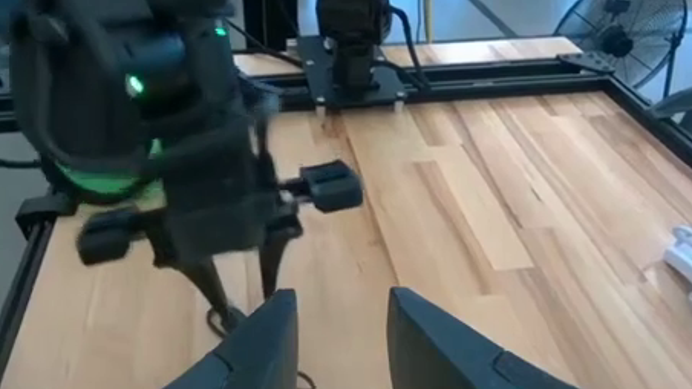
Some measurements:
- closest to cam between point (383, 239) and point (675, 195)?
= point (383, 239)
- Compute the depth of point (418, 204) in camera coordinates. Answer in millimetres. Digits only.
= 547
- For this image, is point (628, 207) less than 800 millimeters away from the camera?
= yep
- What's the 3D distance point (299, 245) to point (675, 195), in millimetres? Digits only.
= 423
